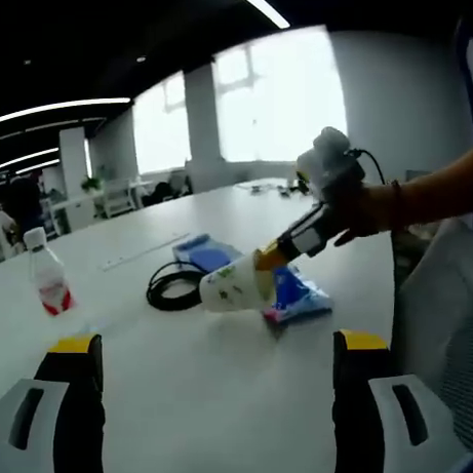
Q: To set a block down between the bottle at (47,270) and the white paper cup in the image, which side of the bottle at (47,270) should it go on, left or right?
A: right
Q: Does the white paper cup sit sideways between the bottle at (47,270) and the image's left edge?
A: no
